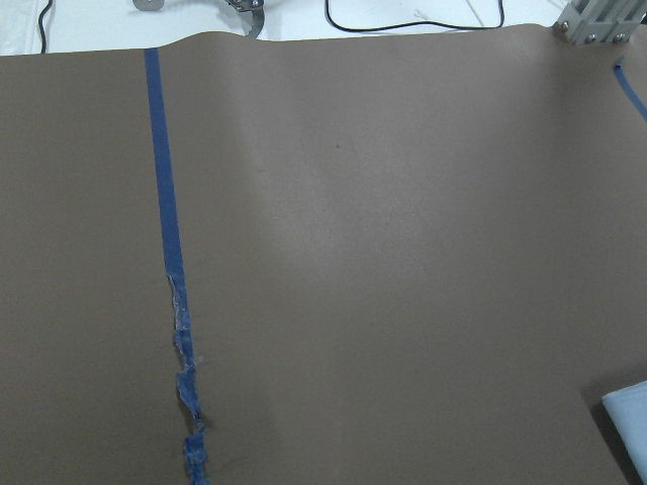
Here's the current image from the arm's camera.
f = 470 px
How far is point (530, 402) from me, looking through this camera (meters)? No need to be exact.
0.26 m.
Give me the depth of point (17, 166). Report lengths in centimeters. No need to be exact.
29 cm.
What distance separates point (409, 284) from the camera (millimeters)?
287 mm.
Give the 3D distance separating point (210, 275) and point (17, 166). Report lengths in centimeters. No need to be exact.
14 cm.
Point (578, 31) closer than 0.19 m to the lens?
Nope.
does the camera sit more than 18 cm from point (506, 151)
Yep.
